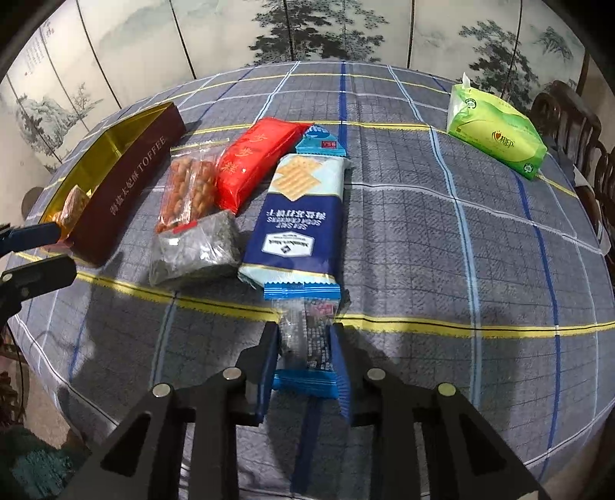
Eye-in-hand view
(1) distance camera the cracker pack at pixel x=298, y=215
Solution: Around 5.9 in.
(2) Between the spot at pixel x=370, y=210 and the spot at pixel x=392, y=337, which is at greater depth?
Solution: The spot at pixel x=370, y=210.
(3) Do you think the spot at pixel x=361, y=408 or the spot at pixel x=133, y=344 is closer to the camera?
Solution: The spot at pixel x=361, y=408.
(4) Less than 18 in from the camera: is that where the spot at pixel x=408, y=165 is?
Solution: Yes.
(5) If I'm looking through this camera, how far away is the spot at pixel x=487, y=203?
Solution: Around 6.4 in.
(6) distance camera the spot at pixel x=273, y=371
Solution: Around 3.8 in.
(7) Distance, the spot at pixel x=392, y=337 to the spot at pixel x=408, y=165?
Solution: Around 6.0 in.
